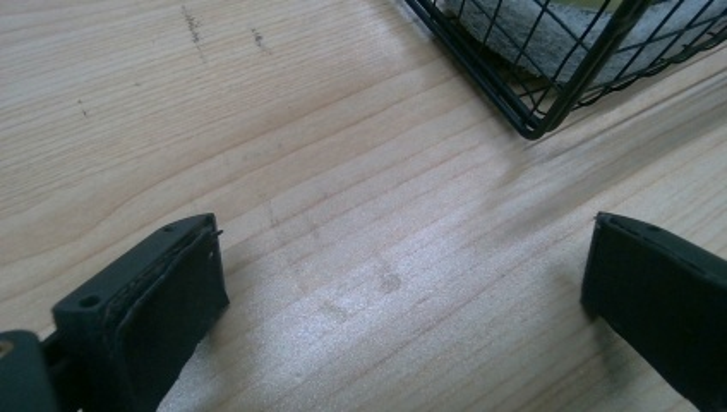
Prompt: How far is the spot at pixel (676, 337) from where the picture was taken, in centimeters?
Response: approximately 6.5 centimeters

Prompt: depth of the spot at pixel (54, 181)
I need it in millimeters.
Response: approximately 109 millimeters

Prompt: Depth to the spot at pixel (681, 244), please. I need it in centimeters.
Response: approximately 6.7 centimeters

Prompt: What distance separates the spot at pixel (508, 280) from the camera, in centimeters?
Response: approximately 9.6 centimeters

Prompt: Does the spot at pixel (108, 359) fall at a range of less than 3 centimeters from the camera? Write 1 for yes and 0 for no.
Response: 0

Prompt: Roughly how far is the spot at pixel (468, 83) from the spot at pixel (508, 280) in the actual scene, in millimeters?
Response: approximately 69 millimeters

